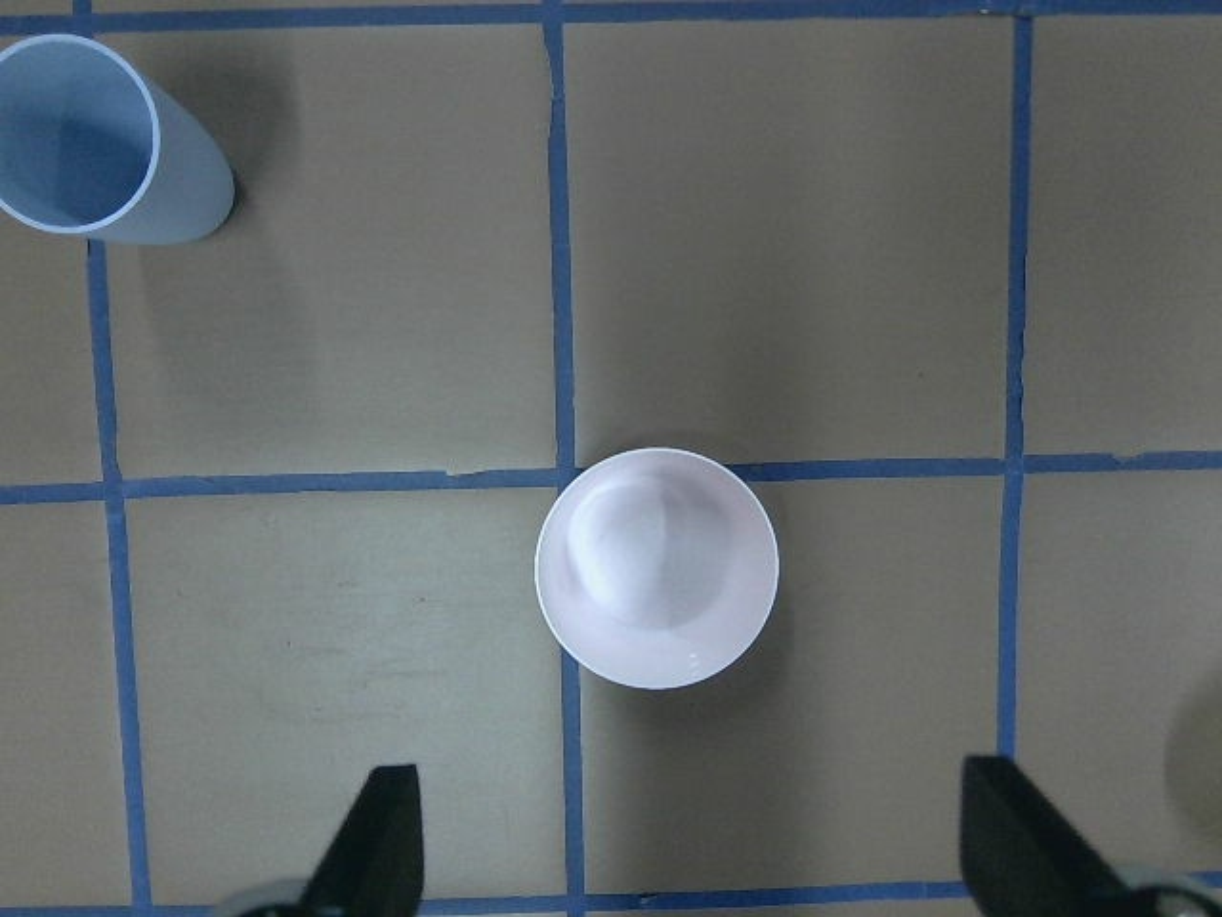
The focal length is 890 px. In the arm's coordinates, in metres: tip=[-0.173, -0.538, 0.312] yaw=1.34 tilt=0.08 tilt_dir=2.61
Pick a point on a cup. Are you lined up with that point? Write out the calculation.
Cup: at (107, 161)
Spot straight below the gripper: (631, 547)
Offset right in the image ≈ -0.258 m
Offset up in the image ≈ 0.203 m
Image right, in the arm's axes = (cos(yaw), sin(yaw)) = (cos(1.34), sin(1.34)) = (0.229, 0.973)
Image up, in the arm's axes = (-sin(yaw), cos(yaw)) = (-0.973, 0.229)
Move = offset right * image right + offset up * image up = -0.258 * (0.229, 0.973) + 0.203 * (-0.973, 0.229) = (-0.257, -0.205) m
New position = tip + move = (-0.173, -0.538) + (-0.257, -0.205) = (-0.430, -0.743) m
Distance to move = sqrt((-0.257)^2 + (-0.205)^2) = 0.329 m
Lined up (within 0.02 m)? 0.329 >= 0.02, so no
